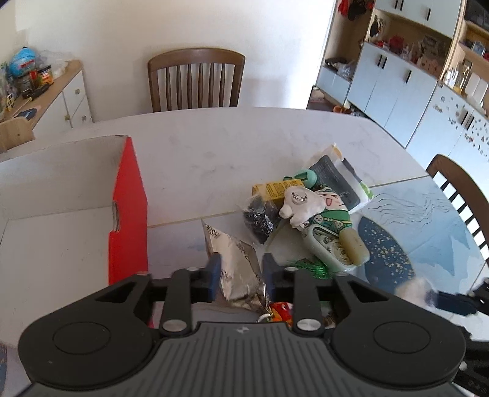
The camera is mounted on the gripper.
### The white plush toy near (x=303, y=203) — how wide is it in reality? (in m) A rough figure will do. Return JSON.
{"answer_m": 0.05}

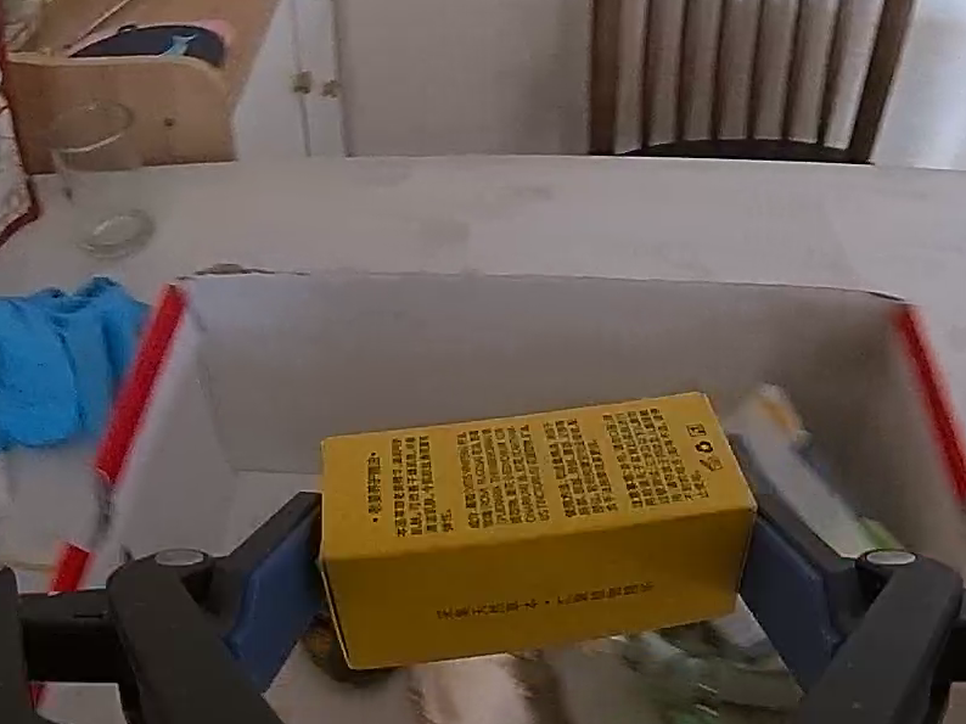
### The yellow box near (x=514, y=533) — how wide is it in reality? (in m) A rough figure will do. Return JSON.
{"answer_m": 0.04}

